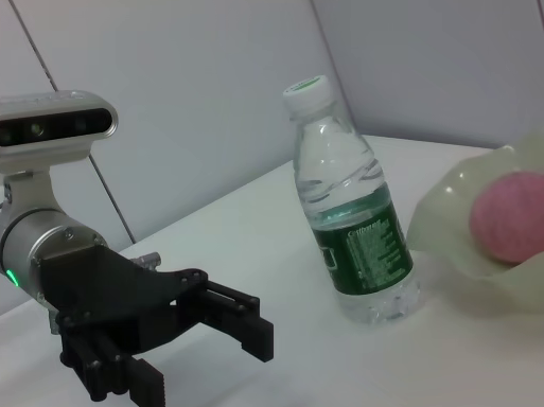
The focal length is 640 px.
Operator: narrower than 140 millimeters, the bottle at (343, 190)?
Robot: Yes
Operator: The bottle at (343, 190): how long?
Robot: ~179 millimeters
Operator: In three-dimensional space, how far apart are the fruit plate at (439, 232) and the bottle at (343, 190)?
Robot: ~96 millimeters
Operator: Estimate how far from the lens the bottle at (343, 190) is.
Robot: ~423 millimeters
